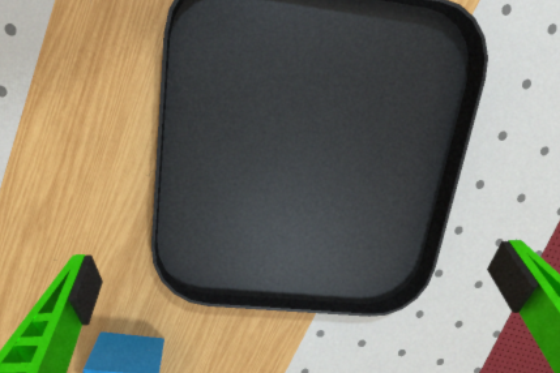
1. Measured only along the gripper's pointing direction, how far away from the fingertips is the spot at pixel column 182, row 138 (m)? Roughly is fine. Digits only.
0.19
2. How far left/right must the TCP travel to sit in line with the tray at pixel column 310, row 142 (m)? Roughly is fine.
right 0.04
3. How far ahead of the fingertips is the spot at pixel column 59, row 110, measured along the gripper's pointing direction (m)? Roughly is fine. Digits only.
0.20
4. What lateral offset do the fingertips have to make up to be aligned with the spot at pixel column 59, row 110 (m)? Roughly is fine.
left 0.14
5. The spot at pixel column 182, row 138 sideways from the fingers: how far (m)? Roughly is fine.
left 0.06
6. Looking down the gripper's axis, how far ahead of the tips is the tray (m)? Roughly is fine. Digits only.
0.20
